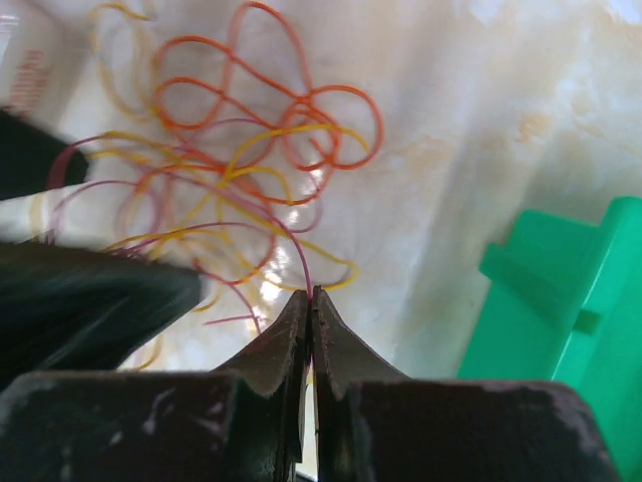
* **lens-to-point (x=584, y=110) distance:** 0.169 m
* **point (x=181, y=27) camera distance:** 0.175 m
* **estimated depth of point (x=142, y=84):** 0.181 m
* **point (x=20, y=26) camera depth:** 0.155 m
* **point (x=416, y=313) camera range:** 0.191 m
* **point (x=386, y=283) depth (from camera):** 0.190 m
